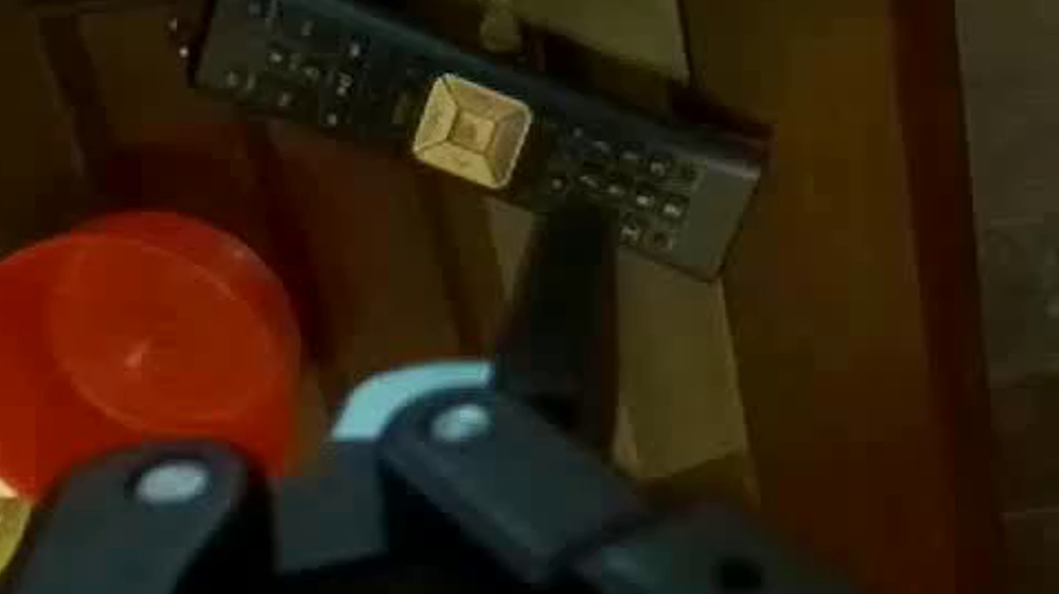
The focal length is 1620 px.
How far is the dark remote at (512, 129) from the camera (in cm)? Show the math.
True size ≈ 18.3 cm
Edge pixels: (209, 14), (740, 215)
Size in pixels = √((740 - 209)² + (215 - 14)²) = 568 px
Distance = focal length · true size / size in pixels = 1620 · 18.3 / 568 = 52.2 cm
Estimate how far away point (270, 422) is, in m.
0.592
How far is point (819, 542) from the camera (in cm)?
62.5
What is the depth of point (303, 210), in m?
0.590
